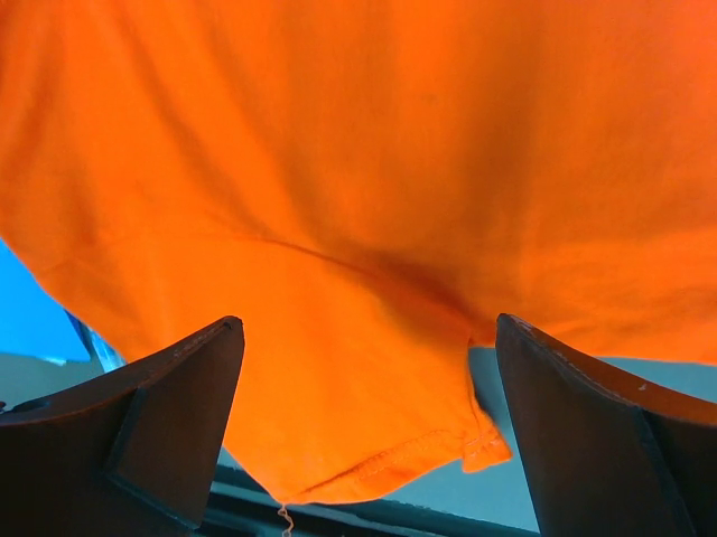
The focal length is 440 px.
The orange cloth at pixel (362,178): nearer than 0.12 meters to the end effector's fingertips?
yes

